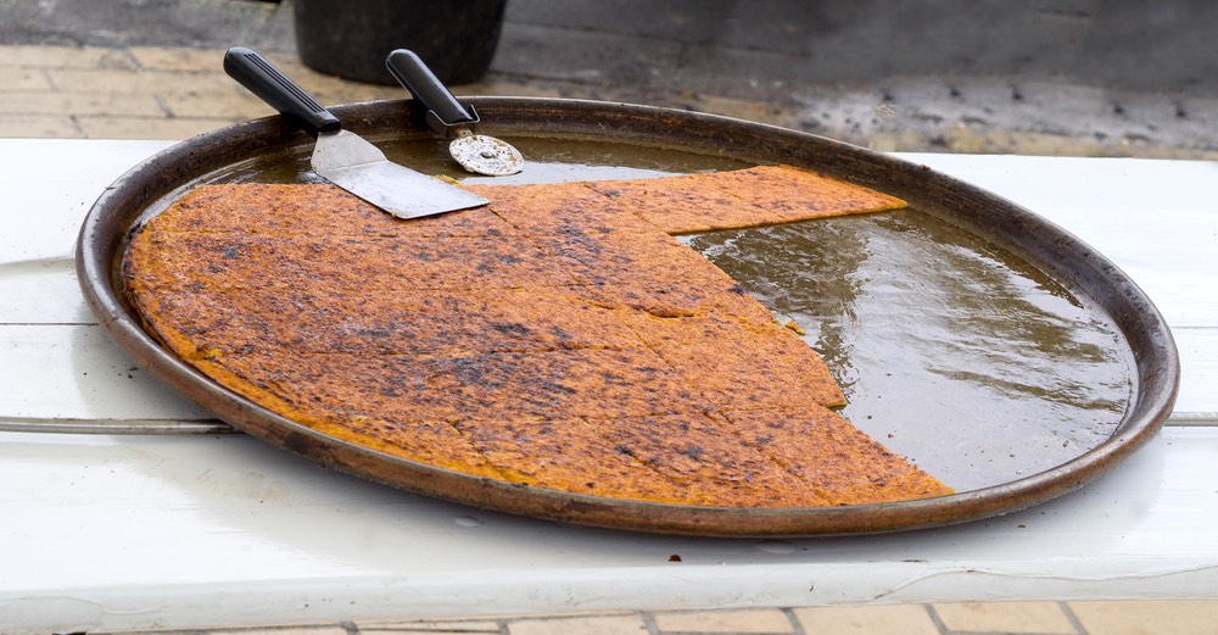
Input: The offset spatula with black handle @ (x=346, y=146) is how far from the spot at pixel (x=258, y=458), in m?
Output: 0.40m
Input: Determine whether the black spatula handle @ (x=278, y=89) or the golden brown crust is closer to the camera.
Output: the golden brown crust
Input: What's the depth of the offset spatula with black handle @ (x=346, y=146) in this frame, in m?
Output: 1.47m
Input: Along the viewing direction, how far away is the spot at pixel (x=746, y=428), in m?
Output: 1.16m
